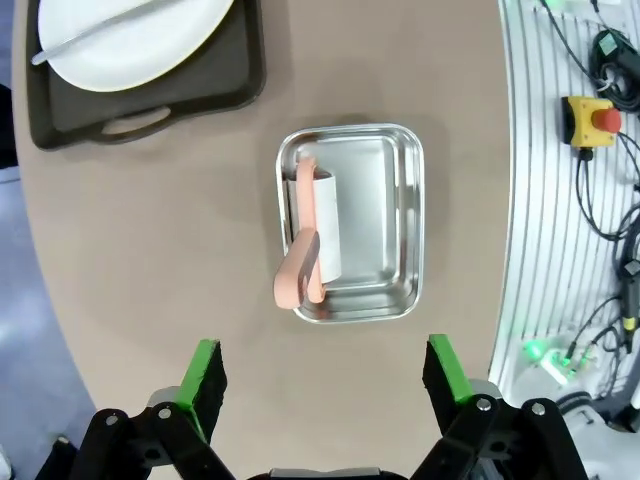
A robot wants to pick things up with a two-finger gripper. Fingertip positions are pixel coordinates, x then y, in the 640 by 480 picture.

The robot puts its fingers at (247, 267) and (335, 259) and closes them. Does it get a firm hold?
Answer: Yes

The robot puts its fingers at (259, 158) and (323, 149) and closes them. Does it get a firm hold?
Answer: No

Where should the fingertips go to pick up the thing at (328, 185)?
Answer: [[244, 283], [342, 285]]

